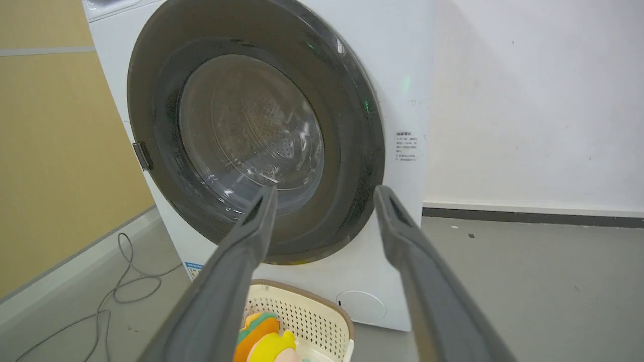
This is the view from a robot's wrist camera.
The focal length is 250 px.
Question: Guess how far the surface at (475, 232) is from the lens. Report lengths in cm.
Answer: 87.4

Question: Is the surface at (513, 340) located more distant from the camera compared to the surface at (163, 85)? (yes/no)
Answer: Yes

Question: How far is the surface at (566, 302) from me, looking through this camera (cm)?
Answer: 59.0

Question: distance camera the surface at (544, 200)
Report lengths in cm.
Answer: 81.6

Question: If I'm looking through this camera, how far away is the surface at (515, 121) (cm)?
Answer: 73.8

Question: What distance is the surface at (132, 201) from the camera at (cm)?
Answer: 108.0

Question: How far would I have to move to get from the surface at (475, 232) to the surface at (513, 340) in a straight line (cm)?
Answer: 40.3

